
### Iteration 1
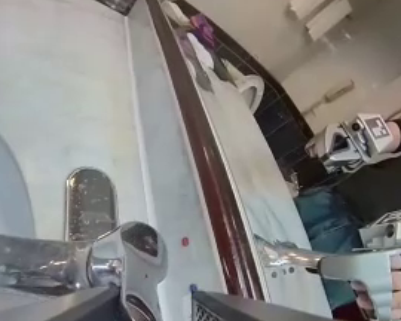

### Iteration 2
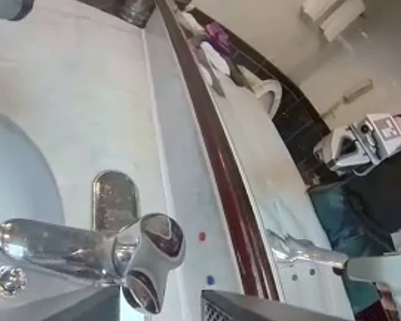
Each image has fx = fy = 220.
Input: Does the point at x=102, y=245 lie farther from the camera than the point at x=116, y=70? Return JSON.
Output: {"answer": false}
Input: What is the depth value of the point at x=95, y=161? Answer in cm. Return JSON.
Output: {"answer_cm": 29.5}
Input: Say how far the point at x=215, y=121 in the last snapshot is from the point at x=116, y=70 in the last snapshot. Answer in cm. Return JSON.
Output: {"answer_cm": 29.9}
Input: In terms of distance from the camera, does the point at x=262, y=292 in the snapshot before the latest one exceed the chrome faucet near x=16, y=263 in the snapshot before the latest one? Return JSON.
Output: {"answer": true}
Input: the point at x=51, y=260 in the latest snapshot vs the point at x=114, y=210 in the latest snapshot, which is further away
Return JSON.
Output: {"answer": "point at x=114, y=210 in the latest snapshot"}
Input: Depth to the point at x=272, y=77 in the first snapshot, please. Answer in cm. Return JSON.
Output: {"answer_cm": 177.2}
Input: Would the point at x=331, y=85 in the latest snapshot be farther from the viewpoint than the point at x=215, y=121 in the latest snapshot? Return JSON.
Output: {"answer": true}
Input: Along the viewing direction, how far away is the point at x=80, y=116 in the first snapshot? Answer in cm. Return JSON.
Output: {"answer_cm": 30.6}
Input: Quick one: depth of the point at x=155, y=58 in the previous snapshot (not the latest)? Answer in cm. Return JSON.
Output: {"answer_cm": 41.3}
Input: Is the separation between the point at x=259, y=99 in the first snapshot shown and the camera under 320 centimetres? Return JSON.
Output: {"answer": true}
